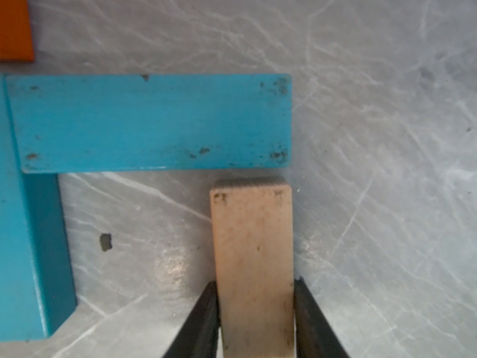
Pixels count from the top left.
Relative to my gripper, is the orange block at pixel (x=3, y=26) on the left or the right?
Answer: Left.
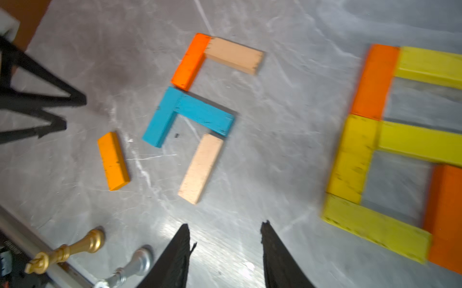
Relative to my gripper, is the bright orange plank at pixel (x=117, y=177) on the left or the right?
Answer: Left.
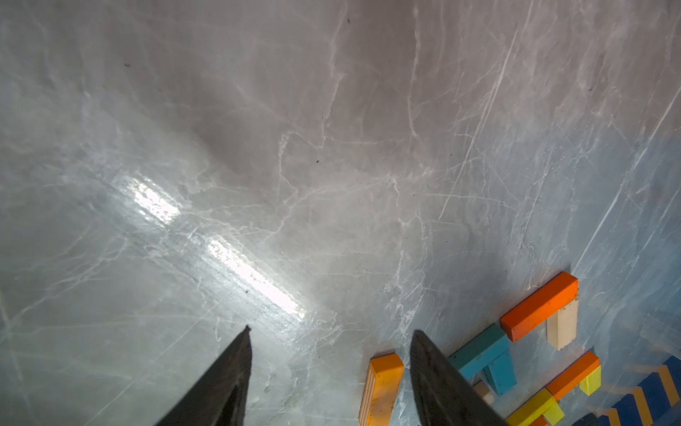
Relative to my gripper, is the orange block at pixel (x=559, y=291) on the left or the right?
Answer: Right.
